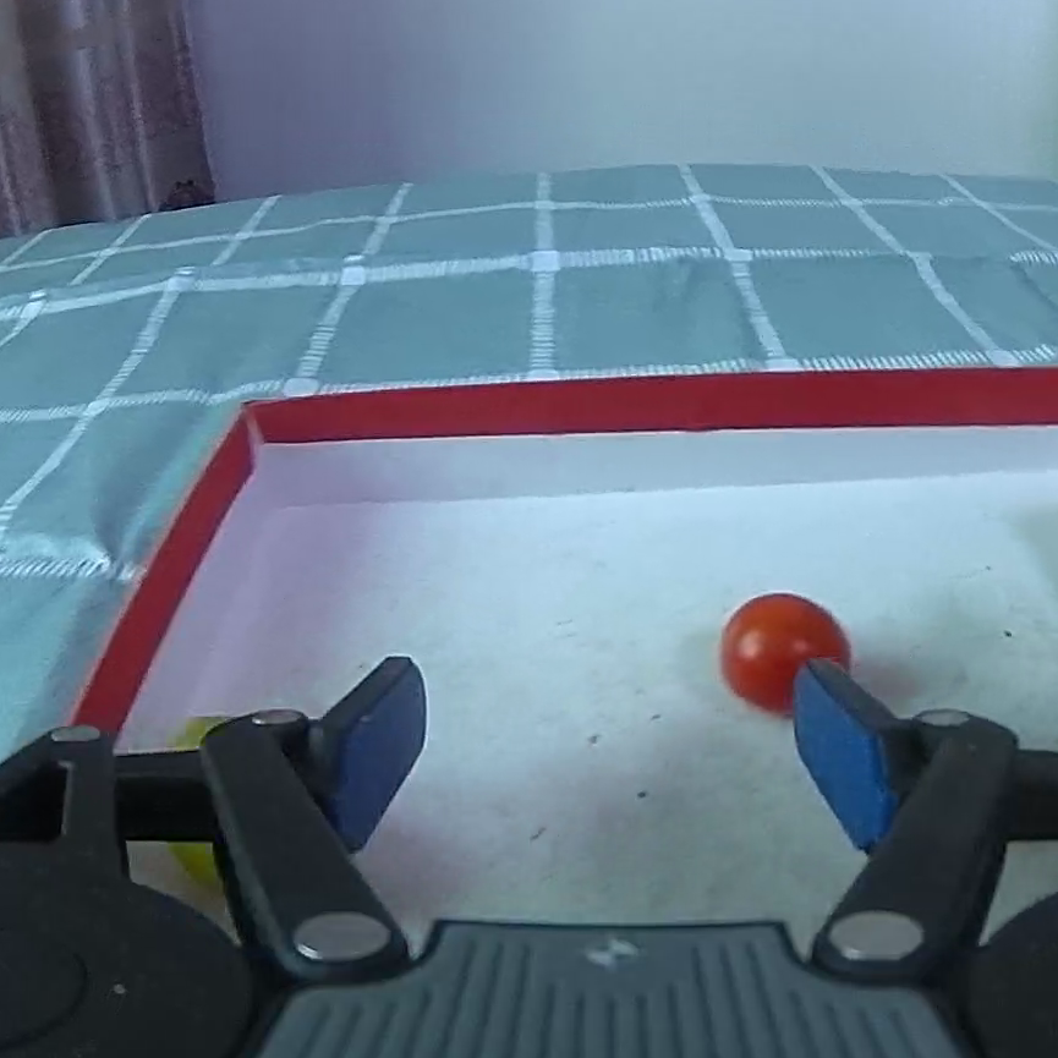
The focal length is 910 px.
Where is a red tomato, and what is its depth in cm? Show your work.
Position in the image: (774, 631)
Edges: (730, 688), (824, 609)
Span in the image = sqrt((824 - 730)**2 + (688 - 609)**2) = 123 px
True span ~ 2.6 cm
Distance = focal length * true span / span in the image = 910 * 2.6 / 123 = 19.2 cm
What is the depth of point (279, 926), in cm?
6.1
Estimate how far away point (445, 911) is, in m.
0.151
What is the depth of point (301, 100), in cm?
109.7
